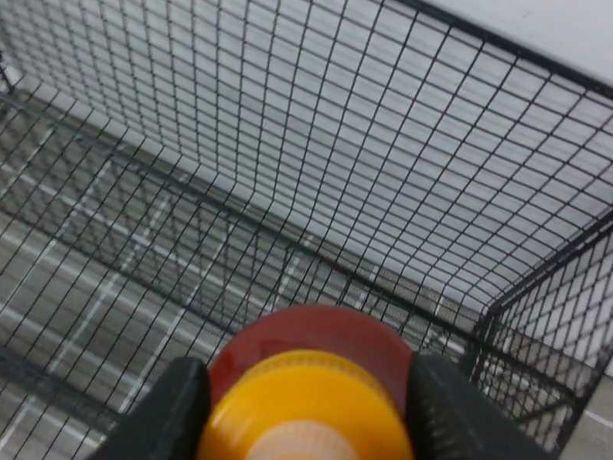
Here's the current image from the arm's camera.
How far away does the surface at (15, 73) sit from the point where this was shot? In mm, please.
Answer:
Roughly 490 millimeters.
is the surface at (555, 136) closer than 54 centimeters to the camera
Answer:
Yep.
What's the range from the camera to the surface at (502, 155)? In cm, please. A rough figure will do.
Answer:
Roughly 31 centimeters.
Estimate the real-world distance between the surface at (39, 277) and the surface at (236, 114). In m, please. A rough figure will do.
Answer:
Roughly 0.18 meters.
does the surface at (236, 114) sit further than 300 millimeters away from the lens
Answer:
Yep.
